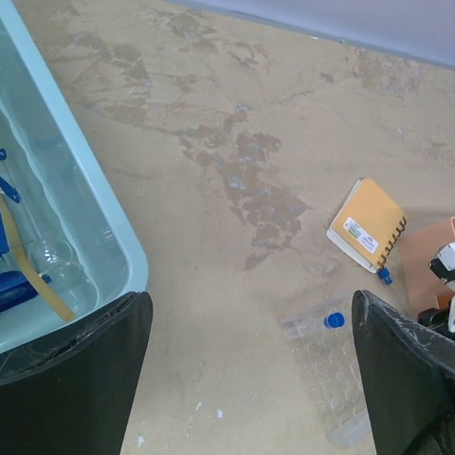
If paint floods the photo upward from the bottom, does the yellow notebook stay clear of it longer than the blue cap at 333,320?
yes

If pixels are streamed from the bottom row upward, does the yellow notebook arrive before the blue cap at 333,320?
no

